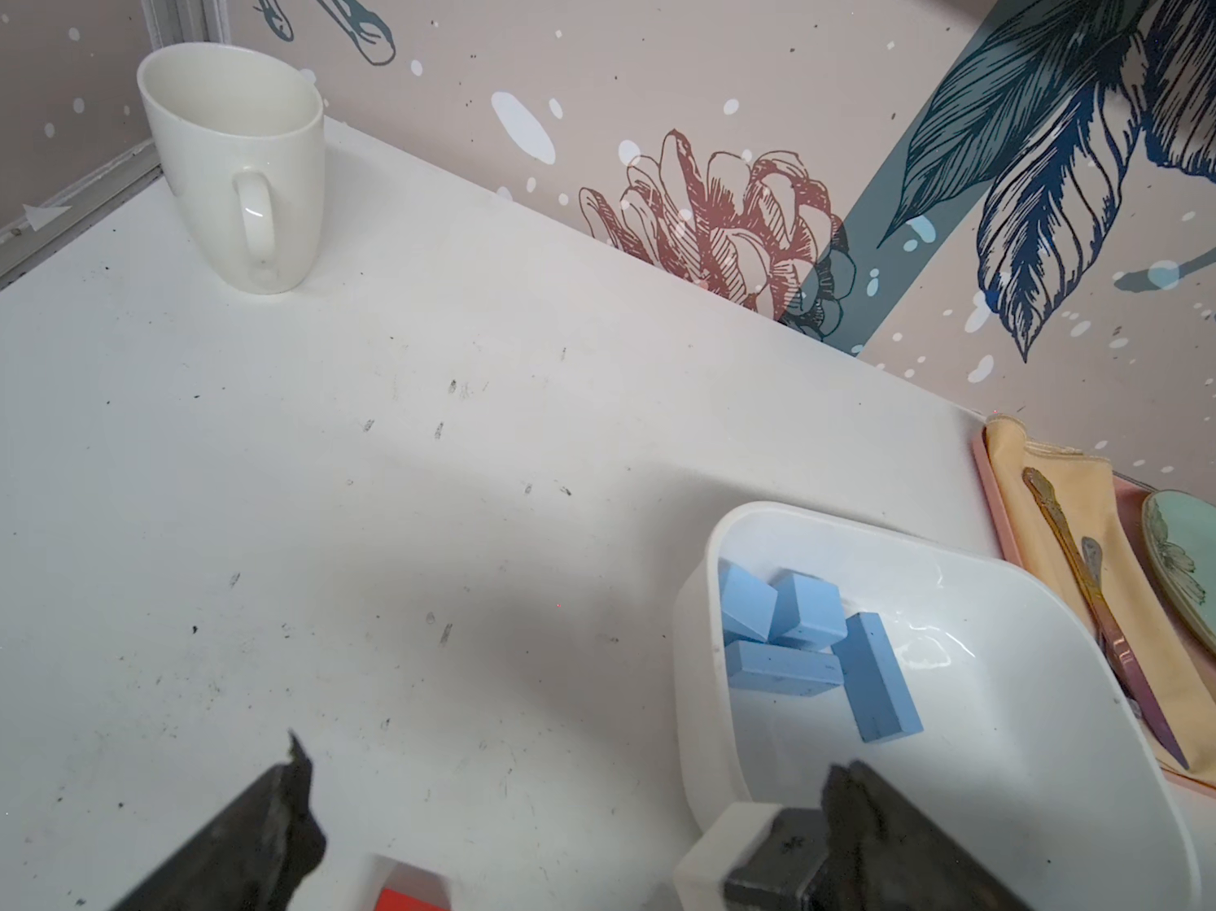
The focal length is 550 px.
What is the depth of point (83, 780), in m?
0.201
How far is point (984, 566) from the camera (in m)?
0.322
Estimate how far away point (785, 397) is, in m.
0.451
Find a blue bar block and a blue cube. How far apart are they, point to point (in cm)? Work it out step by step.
Blue bar block: at (873, 679), depth ~ 30.1 cm
Blue cube: at (749, 598), depth ~ 29.4 cm
Difference in the image plane ~ 8.3 cm
Depth difference = 30.1 - 29.4 = 0.7 cm
Straight-line distance = sqrt(difference in the image plane**2 + depth difference**2) = sqrt(8.3**2 + 0.7**2) = 8.3 cm
